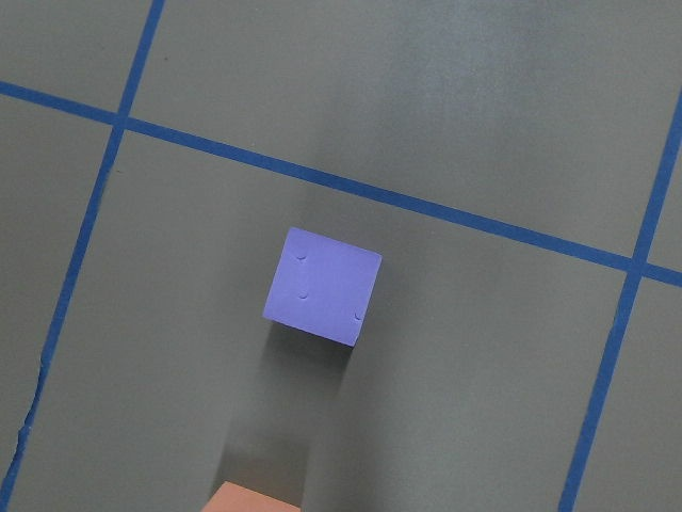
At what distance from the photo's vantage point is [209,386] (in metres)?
0.377

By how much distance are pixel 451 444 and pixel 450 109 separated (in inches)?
9.73

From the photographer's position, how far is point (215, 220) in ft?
1.254

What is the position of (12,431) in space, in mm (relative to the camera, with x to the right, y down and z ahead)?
(-263, 141, 390)

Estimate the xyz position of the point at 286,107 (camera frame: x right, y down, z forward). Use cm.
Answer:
(-4.3, -11.4, 38.1)

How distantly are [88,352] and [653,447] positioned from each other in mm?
425

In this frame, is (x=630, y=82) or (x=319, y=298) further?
(x=630, y=82)

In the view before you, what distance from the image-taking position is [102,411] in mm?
384

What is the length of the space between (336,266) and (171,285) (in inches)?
5.87

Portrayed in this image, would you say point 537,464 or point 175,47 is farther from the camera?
point 175,47

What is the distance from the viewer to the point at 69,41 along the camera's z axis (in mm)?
401

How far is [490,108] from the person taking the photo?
1.201 ft

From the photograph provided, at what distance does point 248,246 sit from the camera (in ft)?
1.243

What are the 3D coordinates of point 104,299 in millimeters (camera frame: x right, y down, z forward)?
(-187, 36, 388)

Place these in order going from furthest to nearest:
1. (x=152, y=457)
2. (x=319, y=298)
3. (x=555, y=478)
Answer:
(x=152, y=457) > (x=555, y=478) > (x=319, y=298)

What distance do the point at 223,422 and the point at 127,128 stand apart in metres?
0.244

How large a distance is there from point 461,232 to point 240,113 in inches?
7.62

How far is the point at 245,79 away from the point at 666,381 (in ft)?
1.252

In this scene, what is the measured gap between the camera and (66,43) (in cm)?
40.1

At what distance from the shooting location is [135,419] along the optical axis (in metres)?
0.381

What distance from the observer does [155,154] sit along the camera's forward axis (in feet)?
1.277

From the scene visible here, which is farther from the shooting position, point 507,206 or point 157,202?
point 157,202

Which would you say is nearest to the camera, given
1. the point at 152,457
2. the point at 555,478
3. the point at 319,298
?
the point at 319,298
